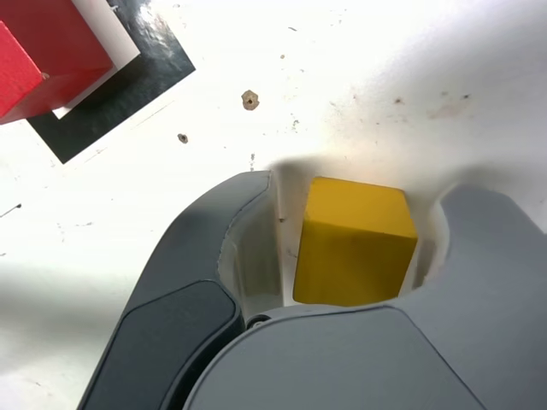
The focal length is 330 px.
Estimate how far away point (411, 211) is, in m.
0.152
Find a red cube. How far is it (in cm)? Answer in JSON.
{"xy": [43, 60], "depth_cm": 11.7}
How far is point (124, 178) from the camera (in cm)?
17.8
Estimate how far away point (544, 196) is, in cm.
13.7
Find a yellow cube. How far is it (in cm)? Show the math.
Position in the image: (355, 243)
Edges: (301, 238), (412, 254)
Size in pixels = sqrt((412 - 301)^2 + (254 - 238)^2) = 112 px
True size ≈ 3.8 cm
Depth = focal length * true size / size in pixels = 330 * 3.8 / 112 = 11.2 cm
